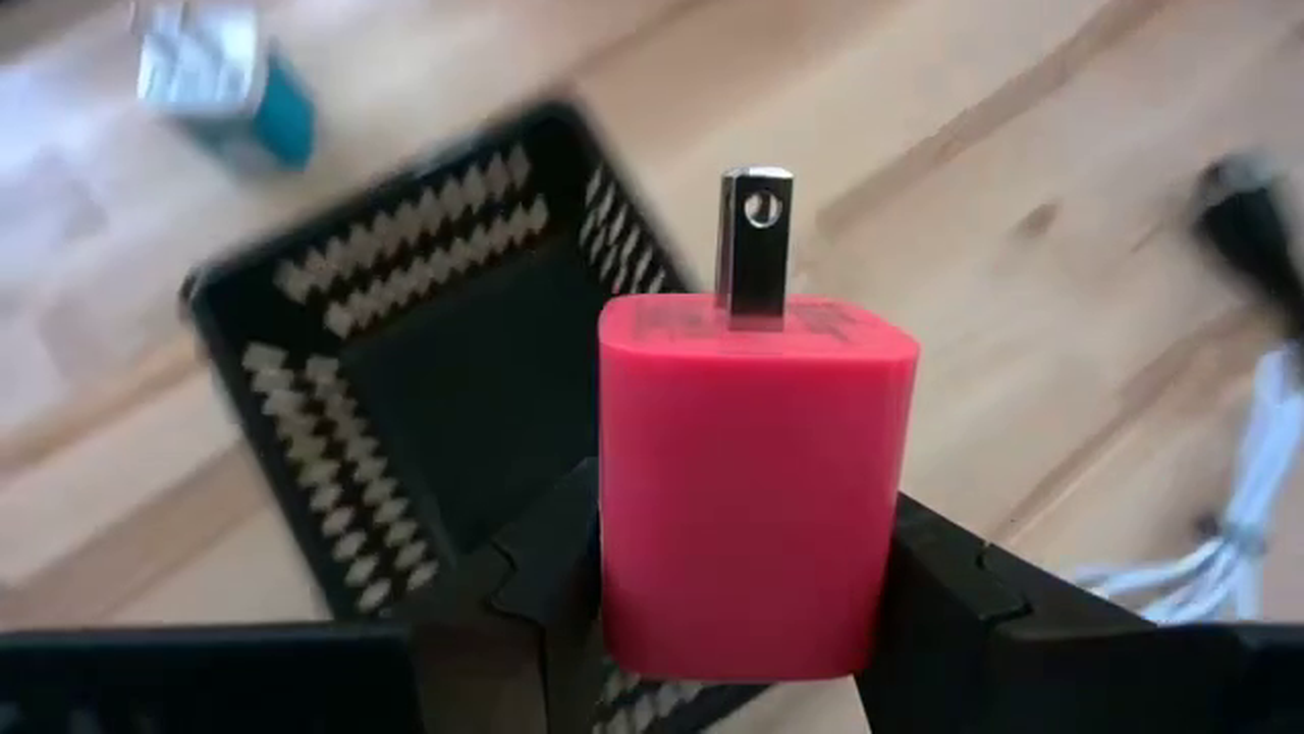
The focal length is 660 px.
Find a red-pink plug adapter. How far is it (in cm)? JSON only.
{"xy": [756, 490], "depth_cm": 7.2}
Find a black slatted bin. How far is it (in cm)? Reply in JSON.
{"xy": [439, 388], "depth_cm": 25.4}
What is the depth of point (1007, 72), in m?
0.304
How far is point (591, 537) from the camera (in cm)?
8.0
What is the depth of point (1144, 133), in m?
0.298
